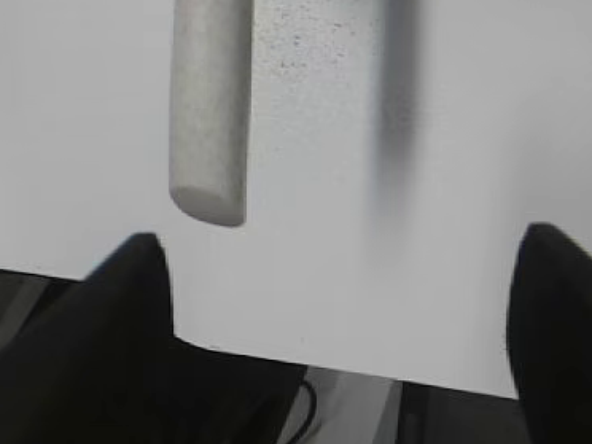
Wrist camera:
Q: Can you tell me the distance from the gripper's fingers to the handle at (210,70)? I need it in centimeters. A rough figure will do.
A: 10 centimeters.
